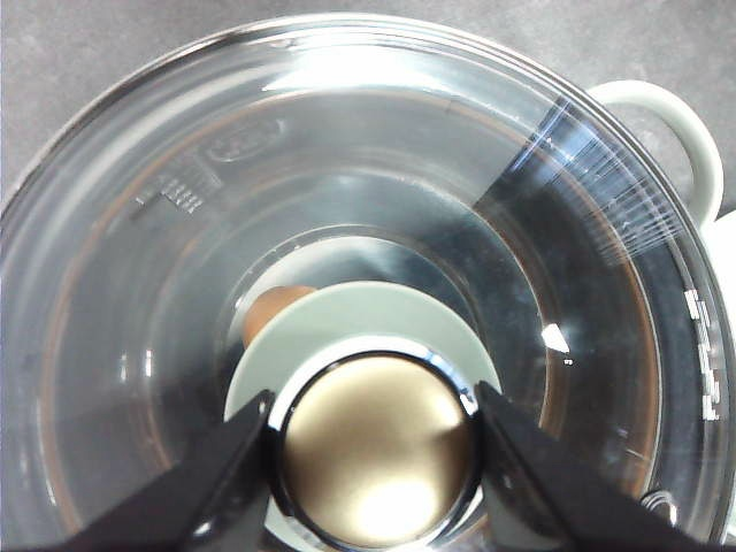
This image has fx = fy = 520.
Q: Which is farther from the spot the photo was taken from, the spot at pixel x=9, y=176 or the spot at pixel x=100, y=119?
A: the spot at pixel x=9, y=176
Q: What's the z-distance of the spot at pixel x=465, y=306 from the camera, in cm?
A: roughly 26.7 centimeters
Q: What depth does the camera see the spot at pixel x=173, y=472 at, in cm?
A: roughly 8.7 centimeters
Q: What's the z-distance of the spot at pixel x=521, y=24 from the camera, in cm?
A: roughly 32.2 centimeters
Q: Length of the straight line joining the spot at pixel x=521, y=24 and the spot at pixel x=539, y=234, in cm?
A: roughly 16.7 centimeters
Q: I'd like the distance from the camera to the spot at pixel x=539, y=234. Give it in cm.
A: roughly 22.6 centimeters
